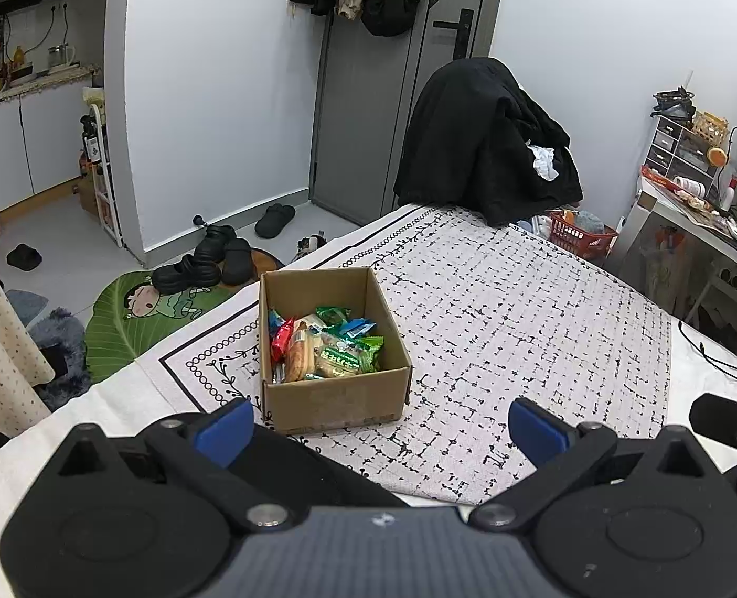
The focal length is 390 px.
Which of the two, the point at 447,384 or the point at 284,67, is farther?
the point at 284,67

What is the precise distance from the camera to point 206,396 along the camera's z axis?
17.80 inches

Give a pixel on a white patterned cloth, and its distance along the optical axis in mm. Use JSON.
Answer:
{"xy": [519, 325], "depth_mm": 614}

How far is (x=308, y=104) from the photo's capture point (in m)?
1.643

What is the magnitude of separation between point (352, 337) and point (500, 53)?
1174 mm

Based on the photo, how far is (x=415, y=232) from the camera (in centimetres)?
82.5

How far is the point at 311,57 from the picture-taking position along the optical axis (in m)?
1.497

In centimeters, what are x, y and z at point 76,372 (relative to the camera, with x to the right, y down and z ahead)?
(-87.3, 21.3, 91.0)

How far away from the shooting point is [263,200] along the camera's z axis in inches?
68.29

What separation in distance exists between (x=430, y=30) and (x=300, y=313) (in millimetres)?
1258

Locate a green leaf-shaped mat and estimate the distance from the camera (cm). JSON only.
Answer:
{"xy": [125, 320], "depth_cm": 113.1}

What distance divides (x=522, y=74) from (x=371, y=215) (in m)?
0.926

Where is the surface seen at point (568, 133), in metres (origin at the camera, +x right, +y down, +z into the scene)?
(0.653, -0.552, 1.081)

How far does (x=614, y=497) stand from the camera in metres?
0.055

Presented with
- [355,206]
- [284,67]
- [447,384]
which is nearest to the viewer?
[447,384]

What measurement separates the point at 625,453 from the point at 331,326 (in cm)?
47.2

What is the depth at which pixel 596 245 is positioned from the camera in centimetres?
84.3

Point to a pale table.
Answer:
(73, 420)

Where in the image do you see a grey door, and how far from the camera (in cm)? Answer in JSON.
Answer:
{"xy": [377, 116], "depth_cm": 151.8}

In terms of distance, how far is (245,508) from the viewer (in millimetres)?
61

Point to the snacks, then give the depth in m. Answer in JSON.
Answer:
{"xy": [330, 346], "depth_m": 0.443}

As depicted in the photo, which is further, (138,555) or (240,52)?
(240,52)

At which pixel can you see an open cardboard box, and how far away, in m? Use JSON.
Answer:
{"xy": [335, 404], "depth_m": 0.401}
